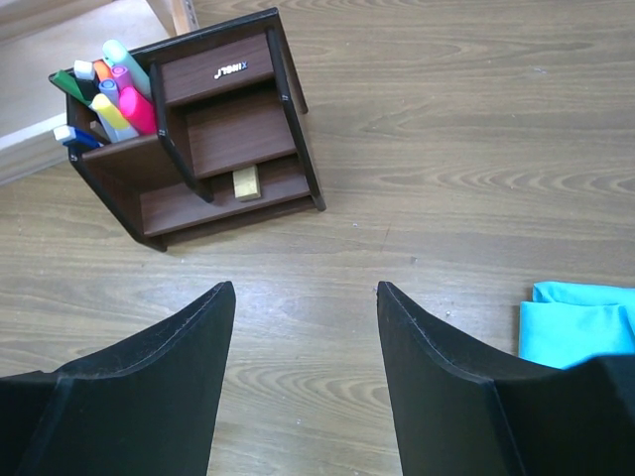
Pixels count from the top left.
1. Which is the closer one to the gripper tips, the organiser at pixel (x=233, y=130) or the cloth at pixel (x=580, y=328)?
The organiser.
